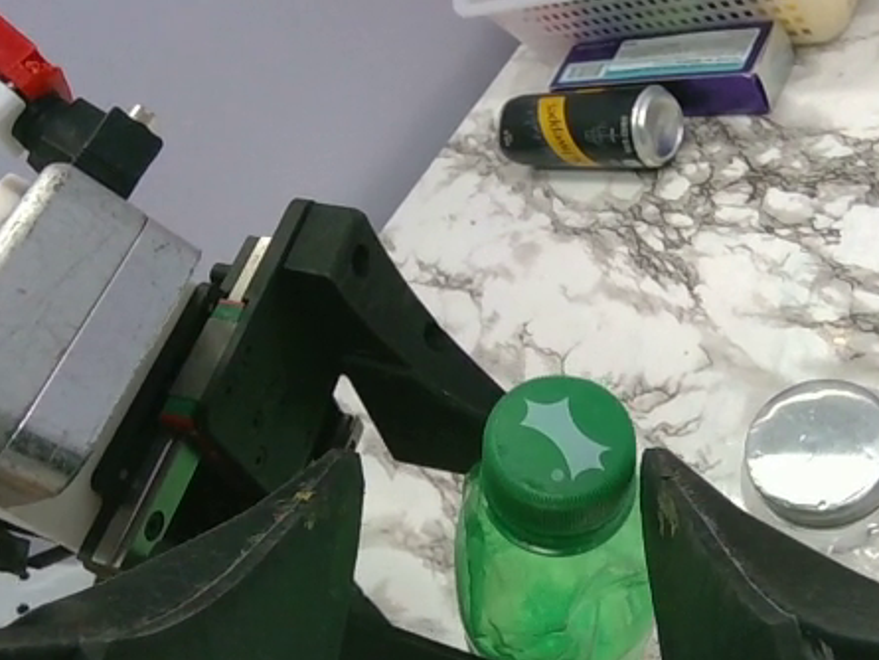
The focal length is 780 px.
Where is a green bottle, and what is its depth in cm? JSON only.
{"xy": [550, 540], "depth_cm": 15.1}
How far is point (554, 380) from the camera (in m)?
0.151
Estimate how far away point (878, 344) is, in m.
0.413
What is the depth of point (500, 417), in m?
0.147
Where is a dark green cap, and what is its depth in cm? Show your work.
Location: (558, 443)
Opposite edges: (559, 376), (559, 546)
Size in pixels = 546 - 376 = 170 px
Real size ~ 3.3 cm
Distance from the camera = focal length * real size / size in pixels = 780 * 3.3 / 170 = 15.1 cm
